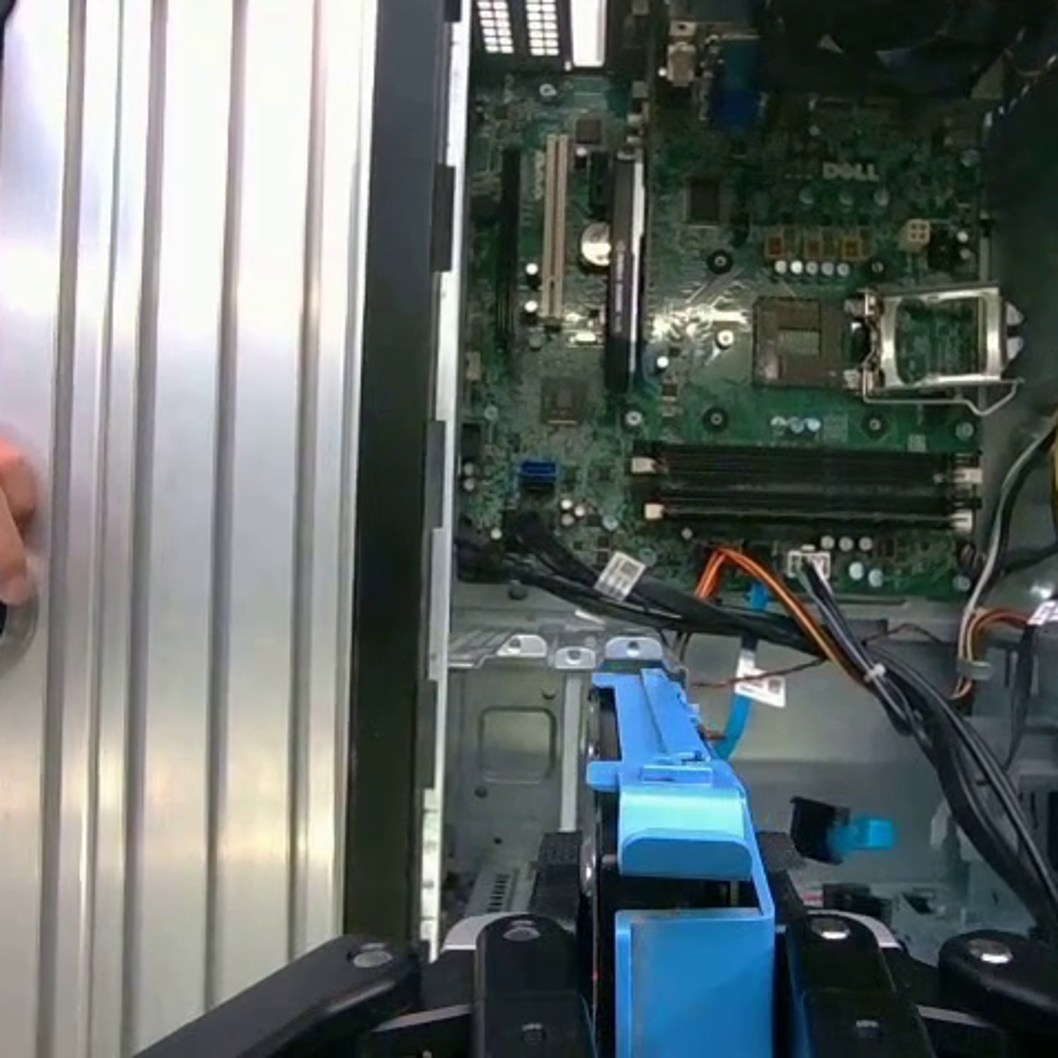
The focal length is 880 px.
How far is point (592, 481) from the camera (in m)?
0.41
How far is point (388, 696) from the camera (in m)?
0.25
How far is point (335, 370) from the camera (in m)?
0.43
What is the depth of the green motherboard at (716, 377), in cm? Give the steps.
Real size ≈ 19.9 cm
Edge pixels: (705, 549), (734, 132)
Size in the image = √((734 − 705)² + (549 − 132)²) = 418 px
Depth = focal length × real size / size in the image = 880 × 19.9 / 418 = 41.9 cm
